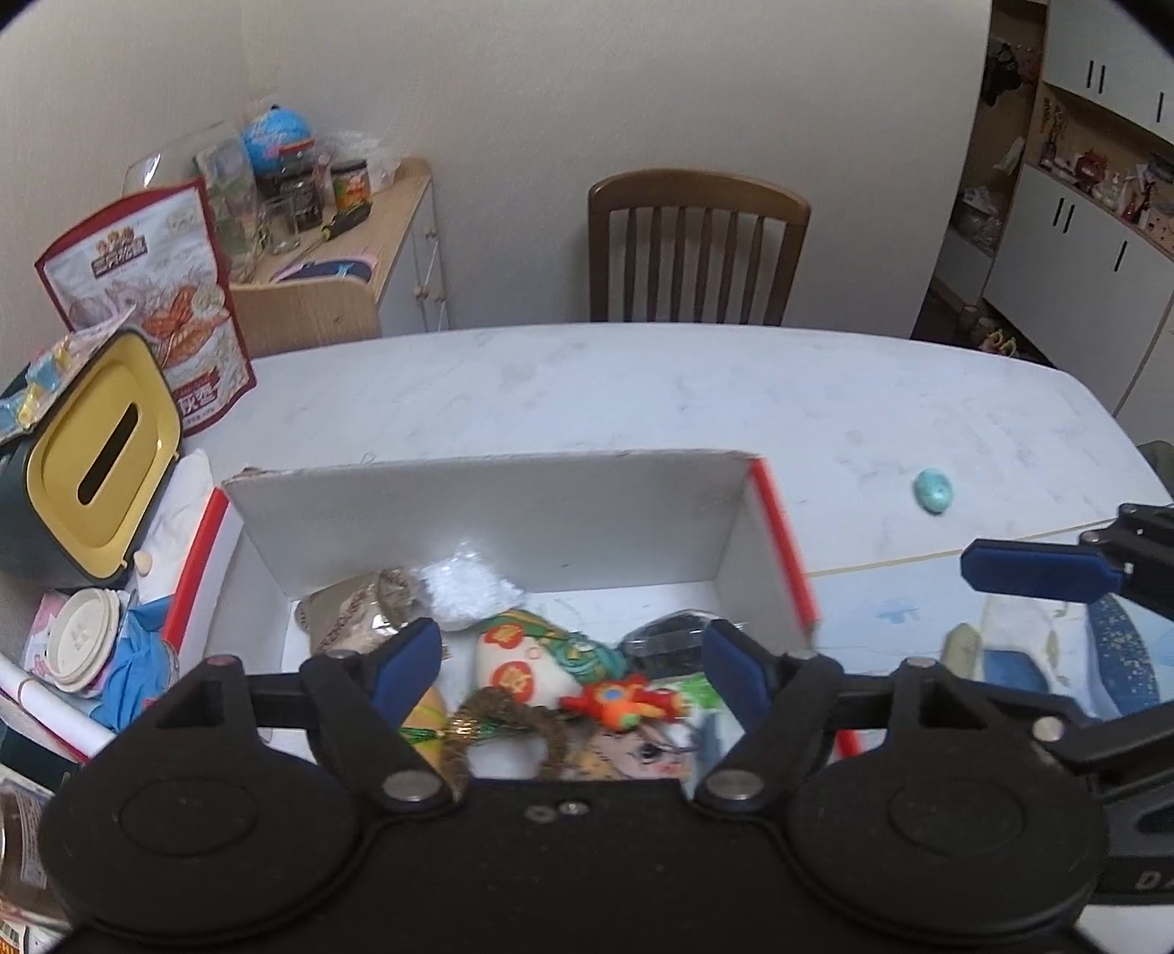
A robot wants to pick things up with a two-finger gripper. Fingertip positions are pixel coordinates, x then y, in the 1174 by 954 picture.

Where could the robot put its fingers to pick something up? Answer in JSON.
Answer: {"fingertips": [[904, 503], [955, 491]]}

